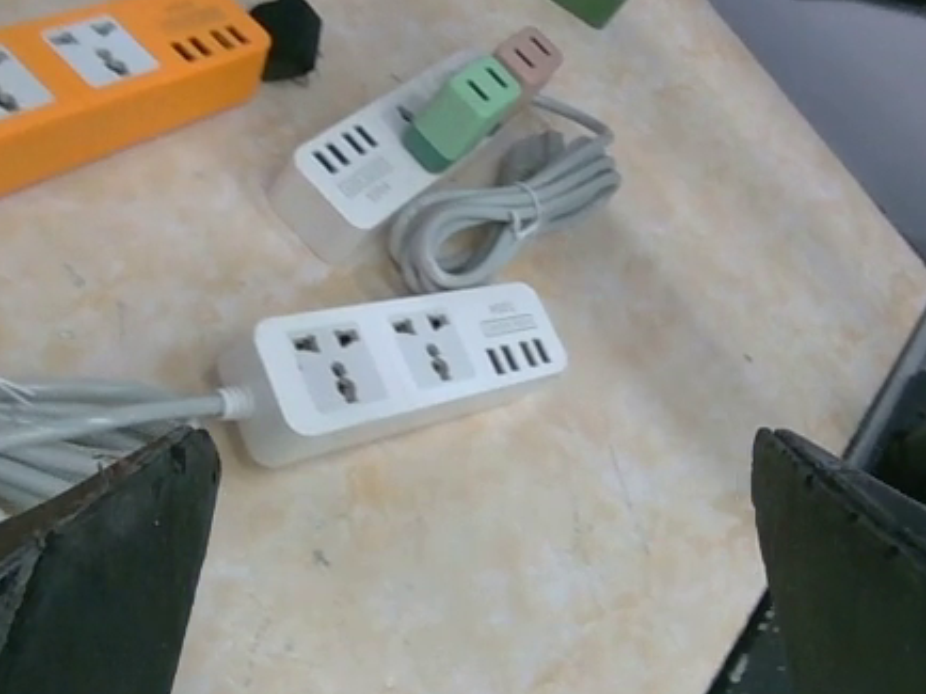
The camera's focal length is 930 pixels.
Ignoring left-right and up-down, how far ahead of the fingers along the tool axis is the orange socket strip (centimeters)?
About 20.0 cm, forward only.
How big is the gap between the gripper tips and the green plug (centimeters)?
I'd put it at 29.2 cm.
How big is the sideways gap from the hand to the orange socket strip, and which way (centimeters)?
That's 16.8 cm left.
